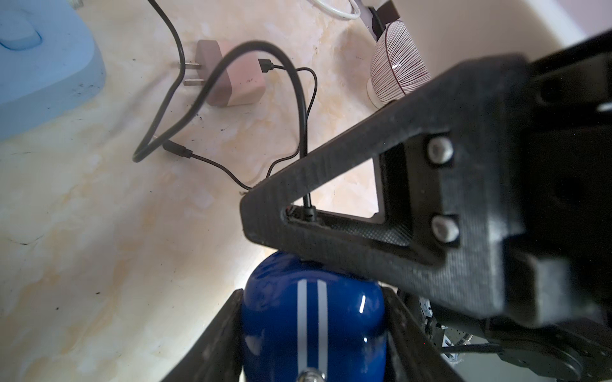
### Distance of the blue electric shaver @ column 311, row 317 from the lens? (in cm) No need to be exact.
I'd say 7 cm.

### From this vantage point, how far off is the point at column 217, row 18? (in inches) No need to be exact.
8 in.

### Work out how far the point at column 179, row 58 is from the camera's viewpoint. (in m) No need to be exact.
Approximately 0.18 m.

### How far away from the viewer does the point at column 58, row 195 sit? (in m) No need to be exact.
Close to 0.12 m.

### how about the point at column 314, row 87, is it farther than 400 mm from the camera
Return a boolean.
false

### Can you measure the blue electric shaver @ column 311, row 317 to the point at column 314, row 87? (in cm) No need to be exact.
My estimate is 24 cm.

